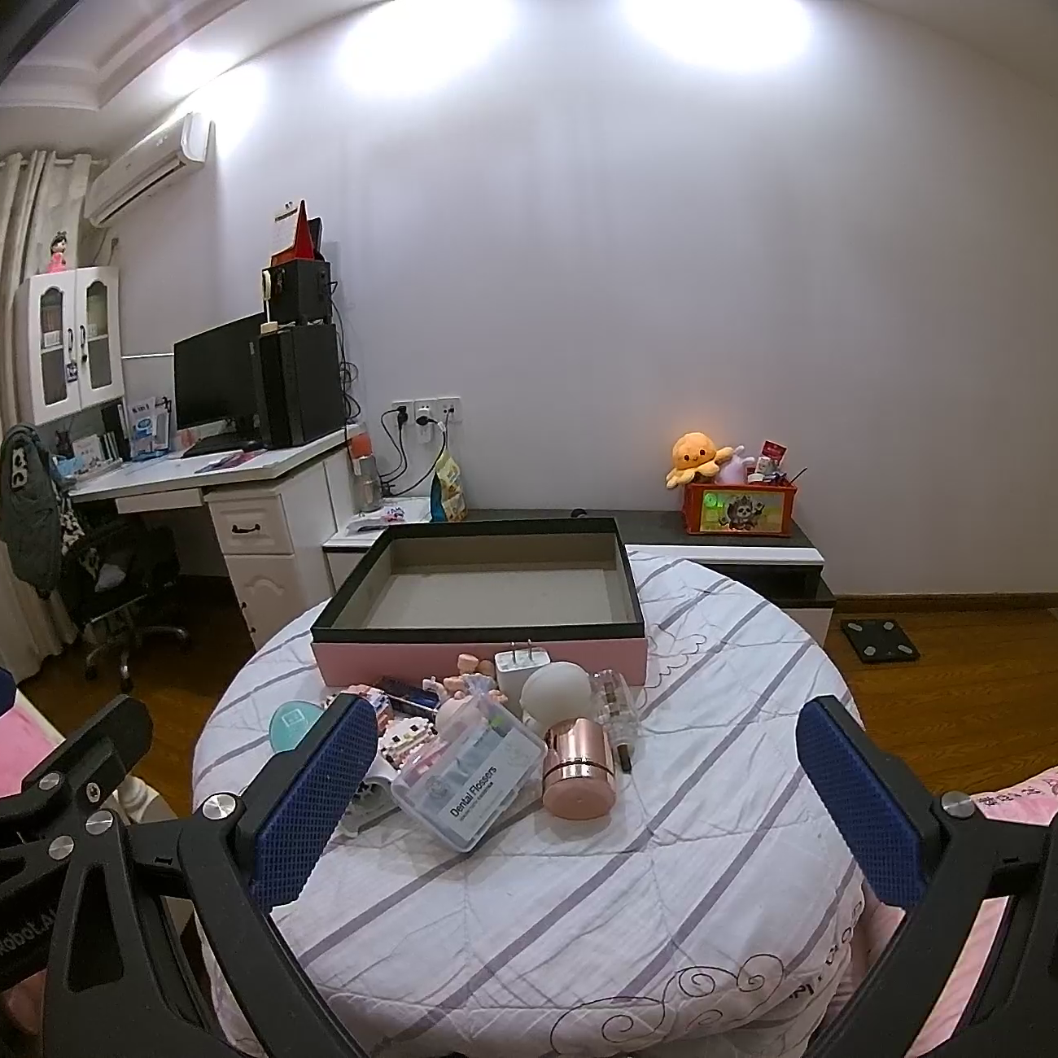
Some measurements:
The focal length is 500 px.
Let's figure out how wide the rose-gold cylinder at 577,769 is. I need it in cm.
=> approximately 4.2 cm
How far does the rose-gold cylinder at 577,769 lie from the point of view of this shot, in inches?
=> approximately 11.1 in
